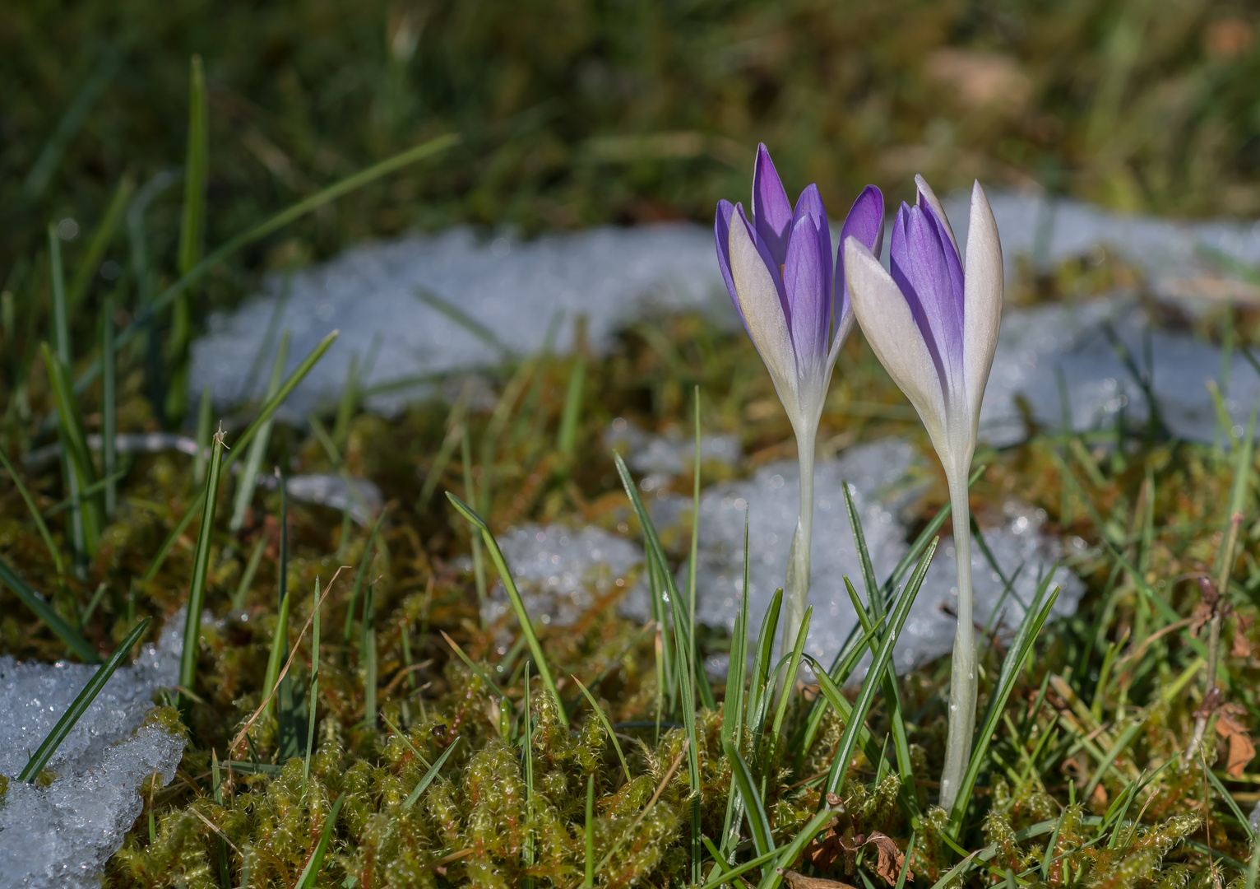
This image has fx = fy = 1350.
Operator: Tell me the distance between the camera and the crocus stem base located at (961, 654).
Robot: 21 cm
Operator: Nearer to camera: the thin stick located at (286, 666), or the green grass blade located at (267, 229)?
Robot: the thin stick
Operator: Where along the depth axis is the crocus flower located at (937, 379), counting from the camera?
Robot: 19 cm
